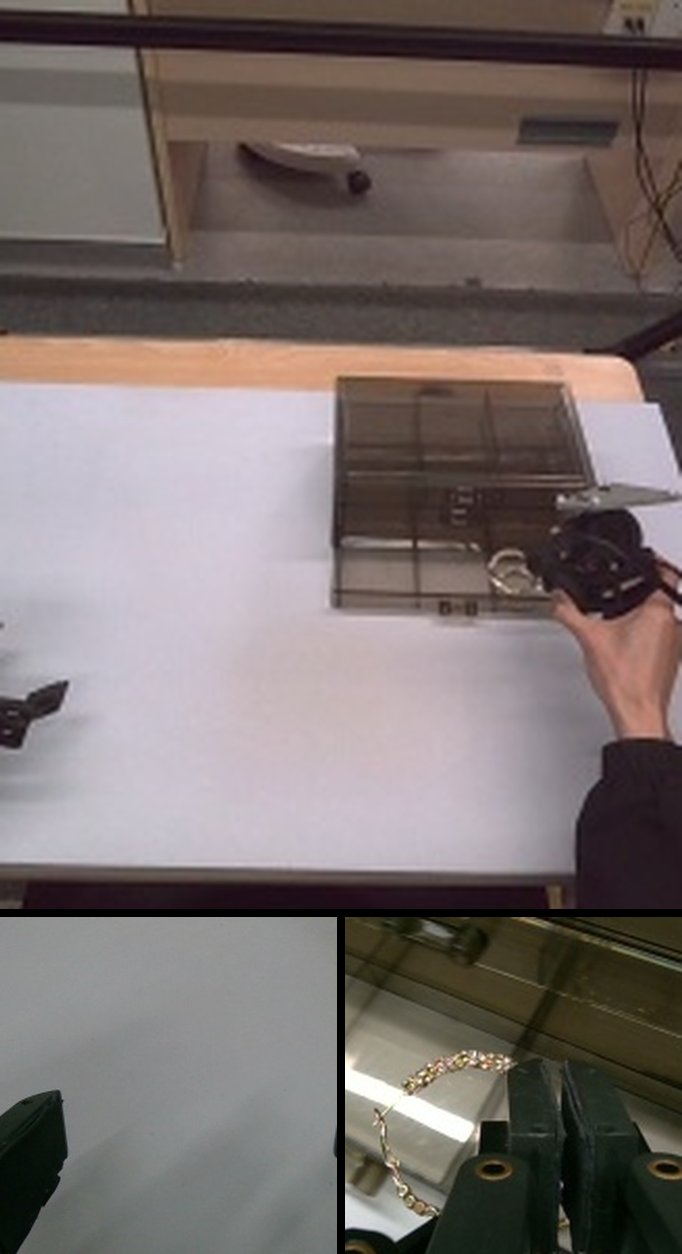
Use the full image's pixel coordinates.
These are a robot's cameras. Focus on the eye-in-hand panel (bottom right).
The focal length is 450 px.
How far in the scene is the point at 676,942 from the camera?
112 millimetres

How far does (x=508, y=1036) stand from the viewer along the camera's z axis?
0.18 m

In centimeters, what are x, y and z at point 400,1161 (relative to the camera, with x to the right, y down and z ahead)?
(-4.1, 2.7, 16.6)

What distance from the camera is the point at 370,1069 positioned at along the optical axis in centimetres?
18.1

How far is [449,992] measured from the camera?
192 mm

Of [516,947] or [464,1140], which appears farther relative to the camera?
[464,1140]

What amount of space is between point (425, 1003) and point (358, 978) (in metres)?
0.03

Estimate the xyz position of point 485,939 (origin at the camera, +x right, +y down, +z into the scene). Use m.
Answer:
(-0.009, -0.046, 0.140)

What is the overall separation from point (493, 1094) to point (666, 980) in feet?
0.26

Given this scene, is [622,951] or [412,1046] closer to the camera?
[622,951]

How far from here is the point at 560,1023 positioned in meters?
0.18

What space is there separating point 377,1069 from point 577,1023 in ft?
0.27

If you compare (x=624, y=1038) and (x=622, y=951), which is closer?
(x=622, y=951)

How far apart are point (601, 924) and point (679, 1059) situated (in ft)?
0.26

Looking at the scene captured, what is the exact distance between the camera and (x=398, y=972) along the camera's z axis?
7.77 inches

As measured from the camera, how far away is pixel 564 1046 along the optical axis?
0.18m

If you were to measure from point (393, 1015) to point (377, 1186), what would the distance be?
0.08 meters

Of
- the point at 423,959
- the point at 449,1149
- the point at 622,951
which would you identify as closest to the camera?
the point at 622,951

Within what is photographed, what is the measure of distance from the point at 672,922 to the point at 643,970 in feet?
0.06

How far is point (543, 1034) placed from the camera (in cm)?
18.4

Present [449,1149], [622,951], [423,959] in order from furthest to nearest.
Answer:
1. [423,959]
2. [449,1149]
3. [622,951]

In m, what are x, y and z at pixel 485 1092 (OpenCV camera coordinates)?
(-0.011, 0.003, 0.176)

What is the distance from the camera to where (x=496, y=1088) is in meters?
0.18
